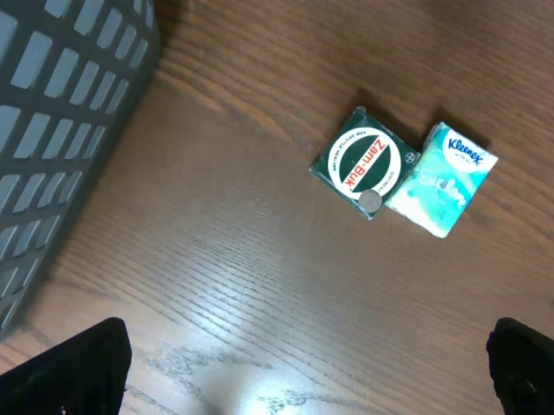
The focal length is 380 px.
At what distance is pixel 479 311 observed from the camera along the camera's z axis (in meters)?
0.303

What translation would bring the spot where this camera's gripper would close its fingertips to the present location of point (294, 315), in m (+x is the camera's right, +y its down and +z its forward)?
(0.009, 0.058, 0.223)

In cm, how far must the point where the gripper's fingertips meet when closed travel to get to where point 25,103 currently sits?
17.6

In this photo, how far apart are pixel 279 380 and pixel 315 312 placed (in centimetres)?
6.8

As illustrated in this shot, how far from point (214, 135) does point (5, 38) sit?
0.169 m

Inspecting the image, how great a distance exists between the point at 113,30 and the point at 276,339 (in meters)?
0.254

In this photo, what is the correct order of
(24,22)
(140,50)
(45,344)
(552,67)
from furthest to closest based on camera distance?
(45,344) > (552,67) > (140,50) > (24,22)

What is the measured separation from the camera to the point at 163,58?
315mm

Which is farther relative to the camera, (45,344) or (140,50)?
(45,344)

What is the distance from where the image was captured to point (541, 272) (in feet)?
0.972

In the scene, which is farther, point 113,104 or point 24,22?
point 113,104

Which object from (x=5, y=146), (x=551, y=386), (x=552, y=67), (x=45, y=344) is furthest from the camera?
(x=45, y=344)

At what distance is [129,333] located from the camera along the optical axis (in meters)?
0.332

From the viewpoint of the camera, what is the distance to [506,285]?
0.983ft

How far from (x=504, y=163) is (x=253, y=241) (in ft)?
0.716

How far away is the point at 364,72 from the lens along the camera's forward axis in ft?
0.987

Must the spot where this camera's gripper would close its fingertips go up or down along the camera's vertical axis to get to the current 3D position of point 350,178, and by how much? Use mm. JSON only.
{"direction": "up", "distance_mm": 56}

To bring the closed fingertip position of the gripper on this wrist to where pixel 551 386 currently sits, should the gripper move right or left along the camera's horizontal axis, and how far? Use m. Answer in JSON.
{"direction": "right", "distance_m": 0.044}

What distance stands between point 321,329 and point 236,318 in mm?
73

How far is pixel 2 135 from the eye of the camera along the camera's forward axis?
0.184 metres

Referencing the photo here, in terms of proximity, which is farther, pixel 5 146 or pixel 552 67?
pixel 552 67

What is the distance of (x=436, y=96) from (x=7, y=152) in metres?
0.290

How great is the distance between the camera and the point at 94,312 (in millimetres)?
334

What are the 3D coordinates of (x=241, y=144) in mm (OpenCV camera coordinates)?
(-29, -52, 313)

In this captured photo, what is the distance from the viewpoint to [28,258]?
277mm

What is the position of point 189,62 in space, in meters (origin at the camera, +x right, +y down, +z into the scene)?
(-0.071, -0.119, 0.313)

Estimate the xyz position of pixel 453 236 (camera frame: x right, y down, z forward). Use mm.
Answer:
(147, 25, 302)
